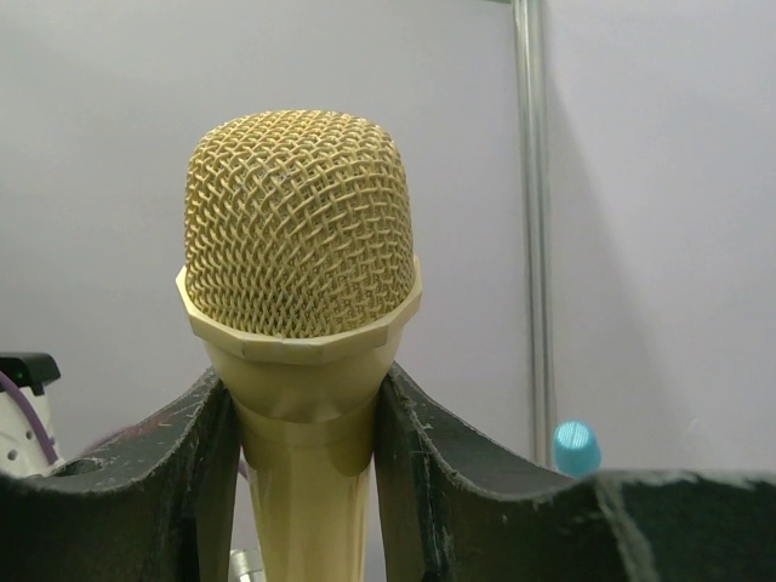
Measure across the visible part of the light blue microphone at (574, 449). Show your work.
Actual size ≈ 4.3 cm
Edges: (553, 449), (599, 449)
Size in pixels = 599 − 553 = 46 px
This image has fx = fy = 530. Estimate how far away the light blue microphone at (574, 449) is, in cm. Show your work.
Depth = focal length × actual size ÷ size in pixels = 530 × 4.3 ÷ 46 = 49.5 cm
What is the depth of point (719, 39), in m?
0.62
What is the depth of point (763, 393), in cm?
59.1
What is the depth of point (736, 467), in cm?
61.9
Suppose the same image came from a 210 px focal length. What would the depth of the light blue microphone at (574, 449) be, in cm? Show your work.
Depth = focal length × actual size ÷ size in pixels = 210 × 4.3 ÷ 46 = 19.6 cm
